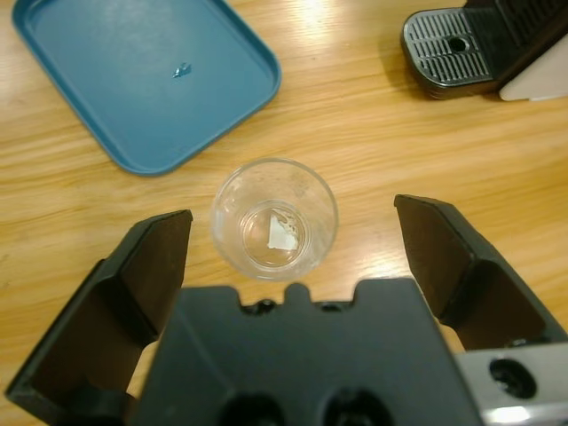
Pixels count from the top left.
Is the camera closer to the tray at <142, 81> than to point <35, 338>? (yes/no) No.
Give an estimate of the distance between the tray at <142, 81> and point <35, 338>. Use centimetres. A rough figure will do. Approximately 23 cm.
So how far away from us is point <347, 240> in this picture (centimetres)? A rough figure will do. Approximately 23 cm.
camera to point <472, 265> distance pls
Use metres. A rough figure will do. Approximately 0.07 m.
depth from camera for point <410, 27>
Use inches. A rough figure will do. Approximately 10 in.
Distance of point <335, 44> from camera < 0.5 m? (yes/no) Yes.
